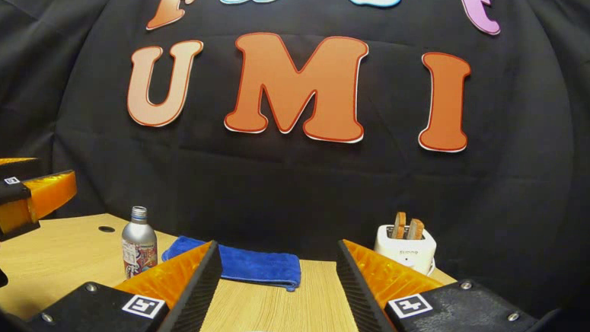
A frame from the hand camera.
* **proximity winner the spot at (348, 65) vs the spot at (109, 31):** The spot at (348, 65).
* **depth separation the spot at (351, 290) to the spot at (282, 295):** 13.1 inches.
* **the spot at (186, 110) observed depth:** 24.2 inches.
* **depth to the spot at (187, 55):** 23.8 inches.
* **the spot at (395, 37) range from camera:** 20.9 inches.
